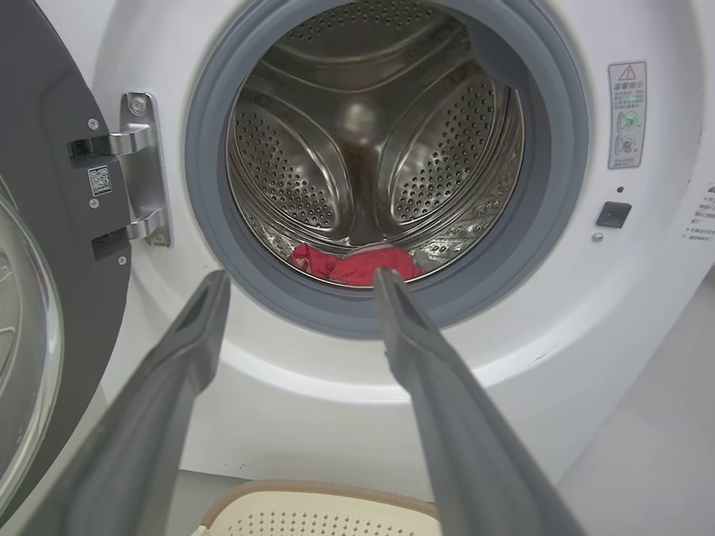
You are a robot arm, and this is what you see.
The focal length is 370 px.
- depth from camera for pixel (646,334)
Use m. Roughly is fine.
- 0.39 metres
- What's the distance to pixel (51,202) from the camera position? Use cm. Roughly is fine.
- 22 centimetres
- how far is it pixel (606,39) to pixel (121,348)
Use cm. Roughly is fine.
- 54 centimetres
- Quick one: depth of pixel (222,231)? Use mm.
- 347 millimetres
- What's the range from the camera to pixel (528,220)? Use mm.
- 358 millimetres
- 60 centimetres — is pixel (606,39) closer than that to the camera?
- yes
